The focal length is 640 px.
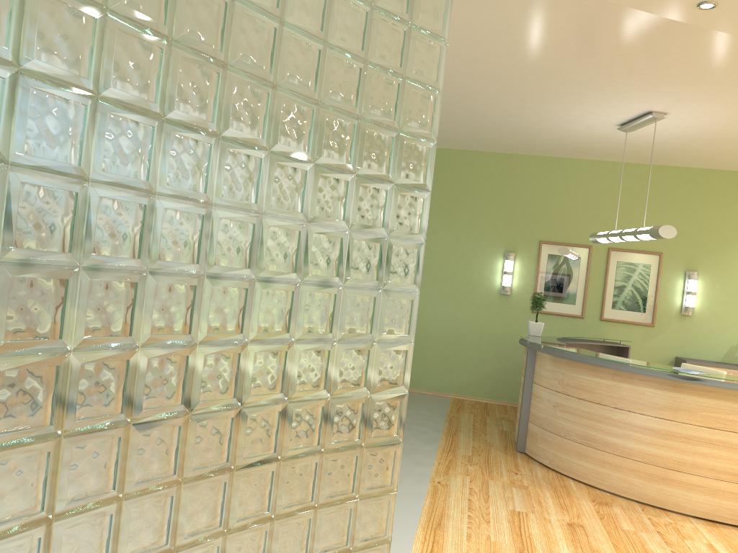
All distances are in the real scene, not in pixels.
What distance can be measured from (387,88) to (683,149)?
6430mm

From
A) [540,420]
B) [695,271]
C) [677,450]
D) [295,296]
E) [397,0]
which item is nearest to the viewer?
[295,296]

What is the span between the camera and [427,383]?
9.09 meters

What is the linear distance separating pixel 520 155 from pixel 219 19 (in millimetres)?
7606

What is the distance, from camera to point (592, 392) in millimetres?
5628

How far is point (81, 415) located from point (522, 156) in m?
8.12

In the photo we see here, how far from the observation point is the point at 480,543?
4094 mm

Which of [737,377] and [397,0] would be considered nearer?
[397,0]

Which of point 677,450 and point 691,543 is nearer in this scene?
point 691,543

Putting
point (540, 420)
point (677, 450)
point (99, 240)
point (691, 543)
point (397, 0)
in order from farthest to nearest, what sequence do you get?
point (540, 420), point (677, 450), point (691, 543), point (397, 0), point (99, 240)

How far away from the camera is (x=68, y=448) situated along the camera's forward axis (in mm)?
1512

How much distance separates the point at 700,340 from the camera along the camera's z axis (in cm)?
846

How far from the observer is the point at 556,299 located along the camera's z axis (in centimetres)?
879

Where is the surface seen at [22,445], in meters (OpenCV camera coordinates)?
(-0.76, 0.37, 1.41)

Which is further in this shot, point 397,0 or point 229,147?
point 397,0

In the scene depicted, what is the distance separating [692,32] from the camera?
431 centimetres

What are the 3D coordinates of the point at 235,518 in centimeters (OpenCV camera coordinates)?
(-42, 76, 201)

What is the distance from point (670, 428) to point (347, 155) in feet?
13.8

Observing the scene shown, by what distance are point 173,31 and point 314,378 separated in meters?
1.18

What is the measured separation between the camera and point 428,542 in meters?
4.03

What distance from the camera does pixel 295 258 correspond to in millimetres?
2110

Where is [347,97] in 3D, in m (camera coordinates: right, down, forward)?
(-0.08, -0.62, 2.21)

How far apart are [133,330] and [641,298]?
26.8 feet
